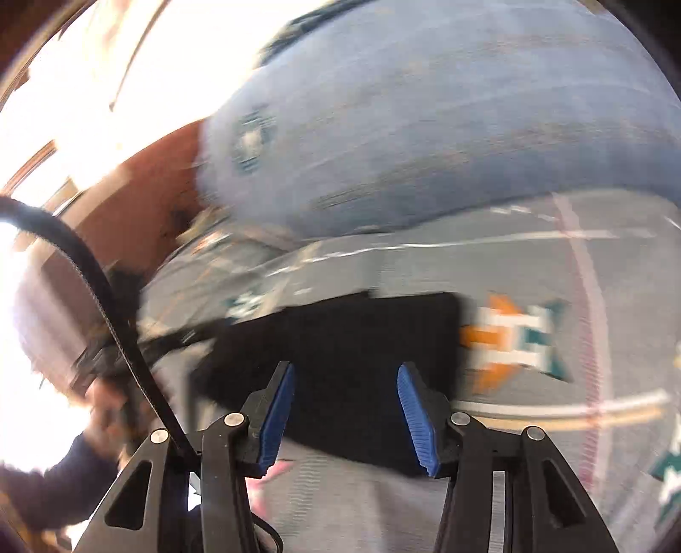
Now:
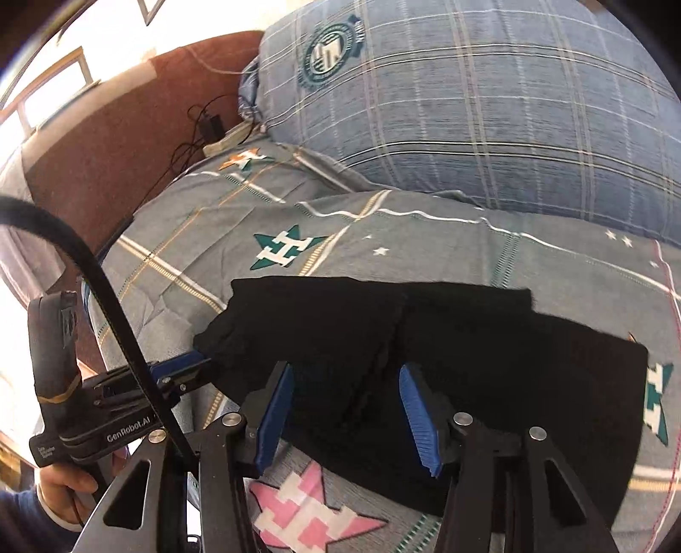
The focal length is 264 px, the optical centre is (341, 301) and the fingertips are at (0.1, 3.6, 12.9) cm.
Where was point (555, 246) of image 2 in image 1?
[436, 245]
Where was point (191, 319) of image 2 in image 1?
[187, 361]
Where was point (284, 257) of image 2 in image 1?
[246, 311]
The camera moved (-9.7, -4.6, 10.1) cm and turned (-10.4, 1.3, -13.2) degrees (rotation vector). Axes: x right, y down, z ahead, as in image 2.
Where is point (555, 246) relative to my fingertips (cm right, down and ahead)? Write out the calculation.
Same point in image 1: (436, 245)
Lens distortion: too large to triangulate
Depth by eye ≈ 21.6 cm
Right of the camera ≈ 23.7 cm
Down from the camera ≈ -6.1 cm
Offset = (right, down, depth) - fingertips = (23.7, -6.1, 21.6) - (0.1, 3.6, 12.9) = (23.6, -9.7, 8.7) cm
Would closing now pinch that exact spot? no
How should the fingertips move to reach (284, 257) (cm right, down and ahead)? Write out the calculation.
Same point in image 1: (246, 311)
Lens distortion: too large to triangulate
Depth by eye ≈ 36.1 cm
Right of the camera ≈ -8.1 cm
Down from the camera ≈ -6.3 cm
Offset = (right, down, depth) - fingertips = (-8.1, -6.3, 36.1) - (0.1, 3.6, 12.9) = (-8.2, -9.9, 23.2) cm
Would closing now pinch that exact spot? no
